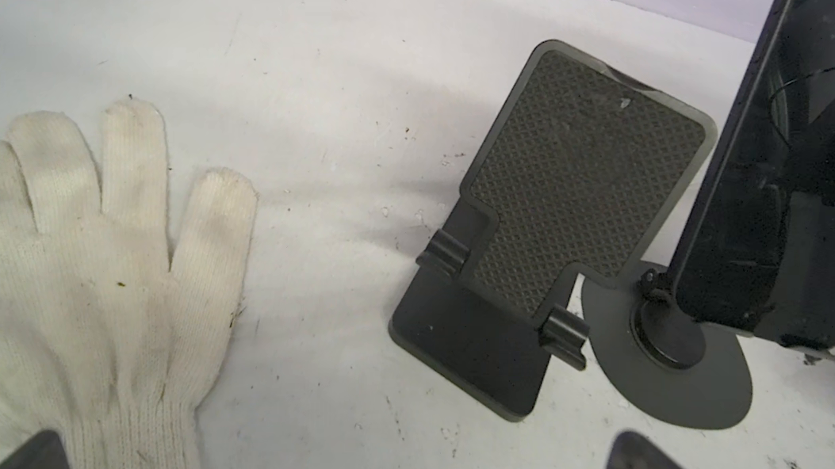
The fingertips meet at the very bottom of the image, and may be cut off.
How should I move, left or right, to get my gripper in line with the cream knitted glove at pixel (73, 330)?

left

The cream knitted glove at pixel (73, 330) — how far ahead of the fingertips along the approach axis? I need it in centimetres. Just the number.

10.2

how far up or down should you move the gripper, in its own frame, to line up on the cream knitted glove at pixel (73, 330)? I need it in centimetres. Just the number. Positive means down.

6.8

